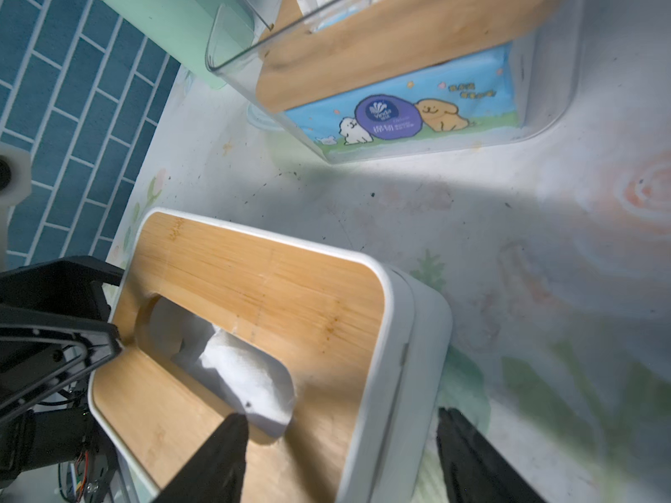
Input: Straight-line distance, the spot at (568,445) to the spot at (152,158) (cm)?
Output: 65.8 cm
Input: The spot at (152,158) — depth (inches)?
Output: 21.1 in
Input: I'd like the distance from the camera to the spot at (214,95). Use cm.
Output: 44.3 cm
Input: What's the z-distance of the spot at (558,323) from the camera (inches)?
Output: 5.4 in
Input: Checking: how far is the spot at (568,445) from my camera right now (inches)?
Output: 4.9 in
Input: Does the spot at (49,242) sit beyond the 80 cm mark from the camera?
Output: no
